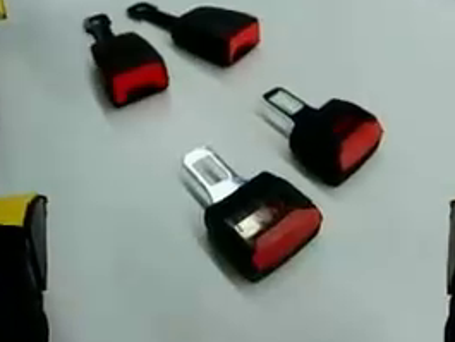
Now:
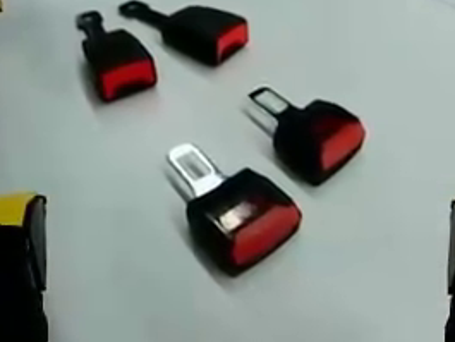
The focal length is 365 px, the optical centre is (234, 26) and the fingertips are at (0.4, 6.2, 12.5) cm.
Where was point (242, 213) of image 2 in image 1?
[262, 217]
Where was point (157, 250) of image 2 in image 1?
[171, 255]
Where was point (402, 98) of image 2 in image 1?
[415, 95]
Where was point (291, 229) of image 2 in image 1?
[311, 232]
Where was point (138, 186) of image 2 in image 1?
[151, 191]
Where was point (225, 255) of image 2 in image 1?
[246, 261]
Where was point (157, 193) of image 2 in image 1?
[172, 198]
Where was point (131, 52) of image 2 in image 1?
[141, 55]
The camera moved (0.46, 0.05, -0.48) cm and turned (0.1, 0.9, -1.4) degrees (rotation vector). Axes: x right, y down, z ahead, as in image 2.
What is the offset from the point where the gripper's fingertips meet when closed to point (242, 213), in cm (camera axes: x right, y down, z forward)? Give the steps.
Same point in image 1: (262, 217)
Lens distortion: significant, but it mostly cancels in the depth
Without the rotation = (262, 217) rotated by (-0.1, -0.9, 1.4) degrees = (252, 218)
Parallax in x = 252 - 242 = 10 px
Pixels from centre = 252 - 234 = 18 px
Depth = (focal length × move right - pixels from centre × move ahead) / parallax = (365 × 0.46 - 18 × (-0.48)) / 10 = (167.9 - (-8.64)) / 10 = 176.54 / 10 = 17.7 cm
Right of the camera ≈ 0.4 cm
Down from the camera ≈ 9.9 cm
From the fingertips = (right, down, depth) - fingertips = (0.4, 9.9, 17.7) - (0.4, 6.2, 12.5) = (0.0, 3.7, 5.2) cm
Between the fingers? no
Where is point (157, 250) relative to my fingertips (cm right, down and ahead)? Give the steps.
Same point in image 1: (171, 255)
Lens distortion: too large to triangulate
Estimated depth ≈ 17.5 cm
Right of the camera ≈ -4.4 cm
Down from the camera ≈ 12.6 cm
From the fingertips = (right, down, depth) - fingertips = (-4.4, 12.6, 17.5) - (0.4, 6.2, 12.5) = (-4.8, 6.4, 5.0) cm
Between the fingers? no
